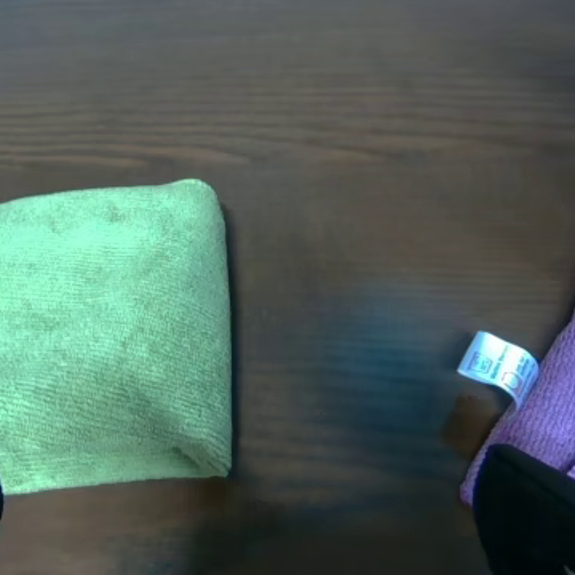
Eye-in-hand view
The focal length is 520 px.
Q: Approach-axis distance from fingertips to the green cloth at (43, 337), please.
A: Around 9.4 centimetres
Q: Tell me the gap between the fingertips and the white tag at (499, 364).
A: Around 13.1 centimetres
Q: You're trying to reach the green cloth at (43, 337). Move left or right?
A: Left
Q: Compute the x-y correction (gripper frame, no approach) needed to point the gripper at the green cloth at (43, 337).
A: 6.8 centimetres left / 2.9 centimetres down
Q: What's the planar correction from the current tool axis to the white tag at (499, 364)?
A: 9.7 centimetres right / 3.3 centimetres down
